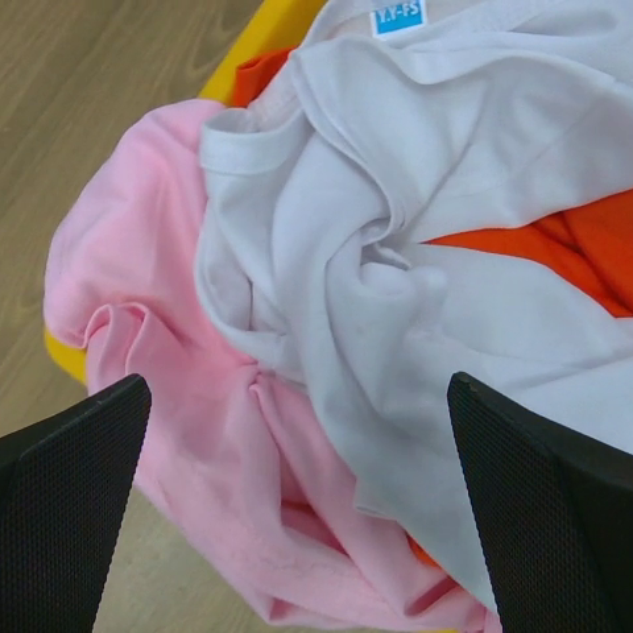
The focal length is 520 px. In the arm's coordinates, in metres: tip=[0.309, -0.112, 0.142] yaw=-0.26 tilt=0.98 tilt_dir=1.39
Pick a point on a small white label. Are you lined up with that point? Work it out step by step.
Small white label: at (384, 19)
Spot straight below the gripper: (307, 385)
Error right in the image ≈ 0.030 m
Error up in the image ≈ 0.145 m
Image right, in the arm's axes = (cos(yaw), sin(yaw)) = (cos(-0.26), sin(-0.26)) = (0.966, -0.257)
Image up, in the arm's axes = (-sin(yaw), cos(yaw)) = (0.257, 0.966)
Move = error right * image right + error up * image up = 0.030 * (0.966, -0.257) + 0.145 * (0.257, 0.966) = (0.066, 0.132) m
Goal = tip + move = (0.309, -0.112) + (0.066, 0.132) = (0.375, 0.020) m
Distance to move = sqrt(0.066^2 + 0.132^2) = 0.148 m
Lined up (within 0.02 m)? 0.148 >= 0.02, so no
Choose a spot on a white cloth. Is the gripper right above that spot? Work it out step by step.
White cloth: at (511, 112)
Spot straight below the gripper: (307, 385)
Error right in the image ≈ 0.076 m
Error up in the image ≈ 0.100 m
Image right, in the arm's axes = (cos(yaw), sin(yaw)) = (cos(-0.26), sin(-0.26)) = (0.966, -0.257)
Image up, in the arm's axes = (-sin(yaw), cos(yaw)) = (0.257, 0.966)
Move = error right * image right + error up * image up = 0.076 * (0.966, -0.257) + 0.100 * (0.257, 0.966) = (0.099, 0.077) m
Goal = tip + move = (0.309, -0.112) + (0.099, 0.077) = (0.408, -0.035) m
Distance to move = sqrt(0.099^2 + 0.077^2) = 0.125 m
Lined up (within 0.02 m)? 0.125 >= 0.02, so no
